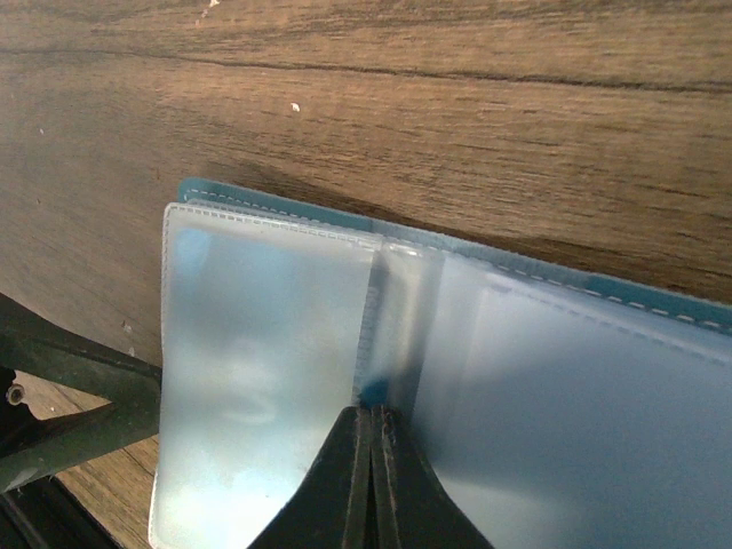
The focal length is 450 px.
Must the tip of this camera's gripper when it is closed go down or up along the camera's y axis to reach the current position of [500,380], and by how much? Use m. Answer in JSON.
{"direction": "up", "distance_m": 0.017}

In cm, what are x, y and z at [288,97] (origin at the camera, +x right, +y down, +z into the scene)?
(-1.8, -4.2, 10.6)

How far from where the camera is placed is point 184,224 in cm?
10.1

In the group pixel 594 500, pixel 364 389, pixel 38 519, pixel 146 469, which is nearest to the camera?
pixel 594 500

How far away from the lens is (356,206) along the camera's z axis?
9.9cm

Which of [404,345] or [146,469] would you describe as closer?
[404,345]

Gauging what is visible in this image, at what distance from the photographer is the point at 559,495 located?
68 mm

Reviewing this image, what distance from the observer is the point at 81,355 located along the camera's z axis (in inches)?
4.31

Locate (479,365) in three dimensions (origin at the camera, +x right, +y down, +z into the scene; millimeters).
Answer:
(20, 15, 75)

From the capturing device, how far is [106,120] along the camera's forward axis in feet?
0.497

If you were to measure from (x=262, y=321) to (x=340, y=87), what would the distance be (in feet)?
0.178

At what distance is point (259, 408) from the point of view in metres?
0.101

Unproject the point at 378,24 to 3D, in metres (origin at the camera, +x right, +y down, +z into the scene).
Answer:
(0.003, -0.052, 0.092)

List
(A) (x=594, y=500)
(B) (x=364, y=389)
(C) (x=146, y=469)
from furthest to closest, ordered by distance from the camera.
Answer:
(C) (x=146, y=469) > (B) (x=364, y=389) > (A) (x=594, y=500)

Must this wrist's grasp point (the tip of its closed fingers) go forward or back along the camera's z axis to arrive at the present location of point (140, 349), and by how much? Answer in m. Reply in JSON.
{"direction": "forward", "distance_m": 0.058}

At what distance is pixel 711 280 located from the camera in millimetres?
65

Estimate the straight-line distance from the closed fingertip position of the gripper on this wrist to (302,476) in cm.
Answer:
1.9

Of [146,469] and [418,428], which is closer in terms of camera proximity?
[418,428]

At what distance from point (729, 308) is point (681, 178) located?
20mm

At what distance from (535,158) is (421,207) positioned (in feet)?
0.077

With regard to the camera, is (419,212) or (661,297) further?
(419,212)

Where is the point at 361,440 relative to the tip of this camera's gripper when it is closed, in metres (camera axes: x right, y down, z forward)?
(-0.002, -0.006, -0.019)

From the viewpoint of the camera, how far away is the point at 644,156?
6.9cm

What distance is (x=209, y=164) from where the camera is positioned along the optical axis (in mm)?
124

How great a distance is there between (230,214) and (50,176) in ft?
0.431

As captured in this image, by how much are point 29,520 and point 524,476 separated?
26.4cm

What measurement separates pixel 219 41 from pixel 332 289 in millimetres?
78
